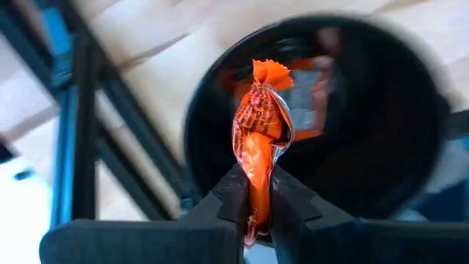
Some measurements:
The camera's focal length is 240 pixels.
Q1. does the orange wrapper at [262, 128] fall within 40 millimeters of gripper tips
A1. yes

